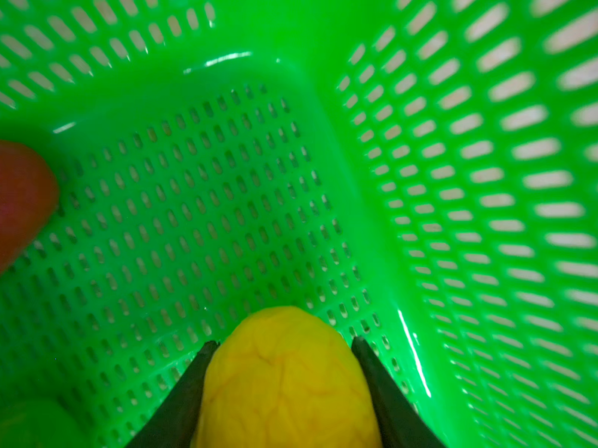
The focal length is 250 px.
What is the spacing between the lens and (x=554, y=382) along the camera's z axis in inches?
3.33

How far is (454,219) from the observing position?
0.09 metres

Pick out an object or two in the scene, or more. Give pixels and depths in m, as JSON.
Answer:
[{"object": "yellow lemon", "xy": [283, 380], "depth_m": 0.065}, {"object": "green basket", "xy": [462, 194], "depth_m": 0.082}]

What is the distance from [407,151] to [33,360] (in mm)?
170

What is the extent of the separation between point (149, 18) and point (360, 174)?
9.9 cm

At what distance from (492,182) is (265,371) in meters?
0.08

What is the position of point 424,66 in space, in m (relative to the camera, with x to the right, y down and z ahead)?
(0.036, -0.043, 0.073)

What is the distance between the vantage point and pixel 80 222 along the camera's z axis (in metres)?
0.10

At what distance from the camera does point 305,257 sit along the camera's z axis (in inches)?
4.68

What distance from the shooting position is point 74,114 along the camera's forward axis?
9.4cm

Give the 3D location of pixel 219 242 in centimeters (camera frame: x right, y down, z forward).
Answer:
(-3.6, 0.7, 11.1)

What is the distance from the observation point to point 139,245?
10.4cm

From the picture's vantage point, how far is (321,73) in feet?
0.35

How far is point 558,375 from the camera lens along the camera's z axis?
0.08 m

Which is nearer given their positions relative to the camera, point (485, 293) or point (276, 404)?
point (276, 404)

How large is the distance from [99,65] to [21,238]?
0.07m

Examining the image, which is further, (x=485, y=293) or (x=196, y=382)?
(x=485, y=293)

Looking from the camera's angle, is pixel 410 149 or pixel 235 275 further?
pixel 235 275
